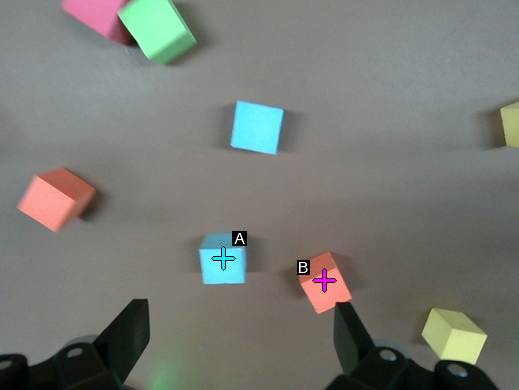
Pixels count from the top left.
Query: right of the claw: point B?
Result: yes
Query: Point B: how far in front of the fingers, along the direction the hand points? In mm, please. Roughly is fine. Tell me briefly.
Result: 308 millimetres forward.
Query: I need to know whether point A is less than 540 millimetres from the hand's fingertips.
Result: yes
